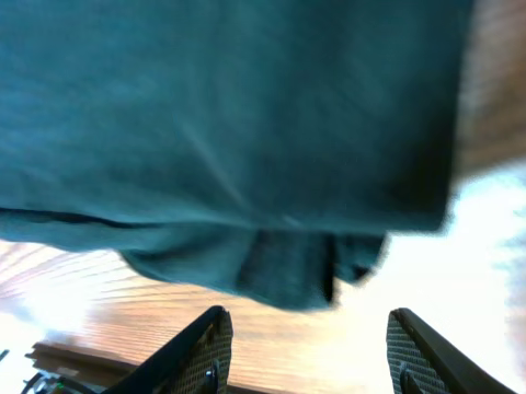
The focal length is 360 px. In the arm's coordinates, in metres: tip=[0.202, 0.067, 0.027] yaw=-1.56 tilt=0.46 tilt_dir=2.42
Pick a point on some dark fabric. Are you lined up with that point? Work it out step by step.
Dark fabric: at (207, 136)
Going straight down, the gripper lands at: (342, 228)
Gap right in the image ~ -0.049 m
Gap up in the image ~ 0.023 m
Image right, in the arm's axes = (cos(yaw), sin(yaw)) = (cos(-1.56), sin(-1.56)) = (0.011, -1.000)
Image up, in the arm's axes = (-sin(yaw), cos(yaw)) = (1.000, 0.011)
Move = gap right * image right + gap up * image up = -0.049 * (0.011, -1.000) + 0.023 * (1.000, 0.011) = (0.022, 0.049) m
Goal = tip + move = (0.202, 0.067) + (0.022, 0.049) = (0.224, 0.116) m
Distance to move = sqrt(0.022**2 + 0.049**2) = 0.054 m
Lined up (within 0.02 m)? 0.054 >= 0.02, so no
